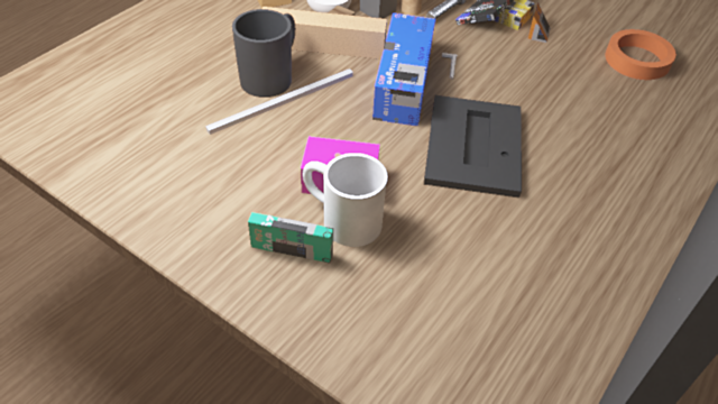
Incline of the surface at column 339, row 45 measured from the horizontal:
90 degrees
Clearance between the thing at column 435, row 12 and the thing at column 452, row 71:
8.4 cm
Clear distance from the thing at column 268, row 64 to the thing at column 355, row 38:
1.3 cm
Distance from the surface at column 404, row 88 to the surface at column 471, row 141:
11.8 cm
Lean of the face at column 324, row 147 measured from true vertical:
90 degrees
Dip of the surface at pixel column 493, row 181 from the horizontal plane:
1 degree
